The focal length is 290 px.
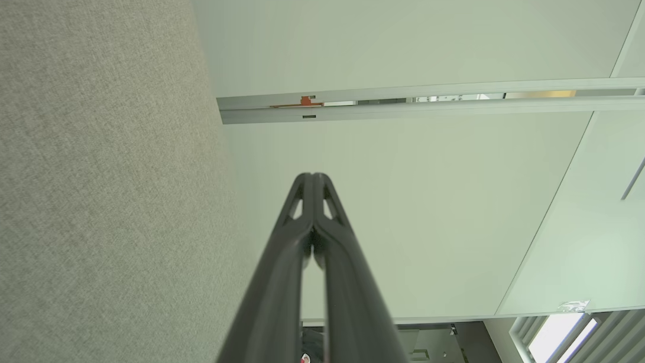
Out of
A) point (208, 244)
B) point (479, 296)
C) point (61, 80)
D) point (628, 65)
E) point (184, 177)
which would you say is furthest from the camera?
point (479, 296)

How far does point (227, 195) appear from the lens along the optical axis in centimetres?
42.6

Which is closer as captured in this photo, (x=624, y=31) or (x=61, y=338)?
(x=61, y=338)

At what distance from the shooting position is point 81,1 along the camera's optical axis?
0.164 metres

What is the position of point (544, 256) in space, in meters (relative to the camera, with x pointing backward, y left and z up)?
(-1.096, -0.818, -0.277)

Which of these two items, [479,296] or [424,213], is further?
[479,296]

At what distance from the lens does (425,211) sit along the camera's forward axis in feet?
3.154

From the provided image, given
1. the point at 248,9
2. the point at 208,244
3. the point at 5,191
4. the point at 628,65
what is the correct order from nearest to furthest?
the point at 5,191, the point at 208,244, the point at 248,9, the point at 628,65

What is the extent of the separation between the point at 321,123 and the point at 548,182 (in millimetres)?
718

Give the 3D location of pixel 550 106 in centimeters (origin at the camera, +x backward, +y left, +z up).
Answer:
(-74.8, -58.8, 19.4)

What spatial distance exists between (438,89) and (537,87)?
0.244 meters

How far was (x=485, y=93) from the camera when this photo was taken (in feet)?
2.417

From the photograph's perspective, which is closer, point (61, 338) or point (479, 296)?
point (61, 338)

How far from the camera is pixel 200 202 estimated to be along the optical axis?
0.328 metres

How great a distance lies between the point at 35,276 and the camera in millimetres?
140

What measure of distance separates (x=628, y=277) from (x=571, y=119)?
33.71 inches

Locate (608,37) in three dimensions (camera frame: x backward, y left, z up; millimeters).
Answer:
(-650, -664, 332)

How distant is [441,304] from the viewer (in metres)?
1.260

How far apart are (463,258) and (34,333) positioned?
1184mm

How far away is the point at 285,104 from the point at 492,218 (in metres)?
0.767

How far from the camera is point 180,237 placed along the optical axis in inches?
10.99

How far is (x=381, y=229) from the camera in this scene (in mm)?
1009

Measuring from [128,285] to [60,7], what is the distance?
190 millimetres
